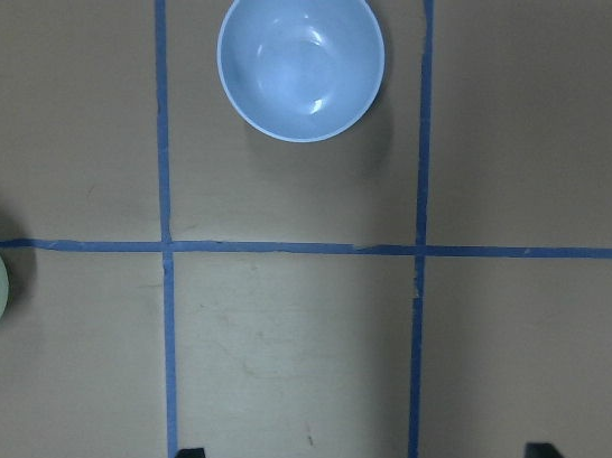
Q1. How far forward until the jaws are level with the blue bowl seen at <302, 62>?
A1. 33.4 cm

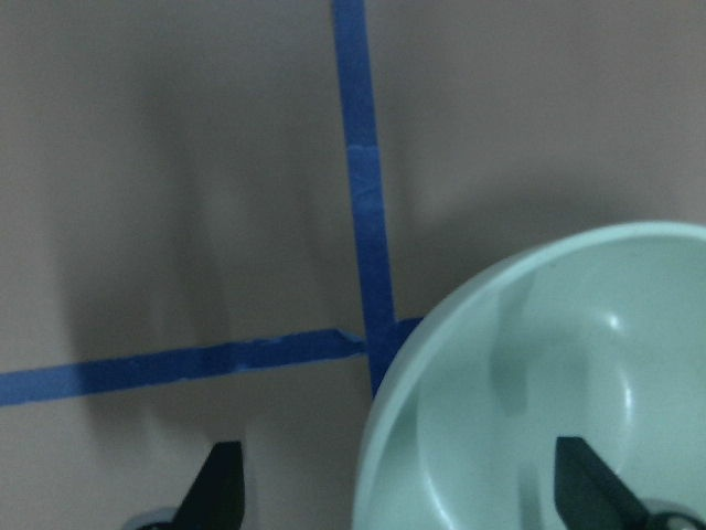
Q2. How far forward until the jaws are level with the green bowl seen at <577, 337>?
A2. 0.7 cm

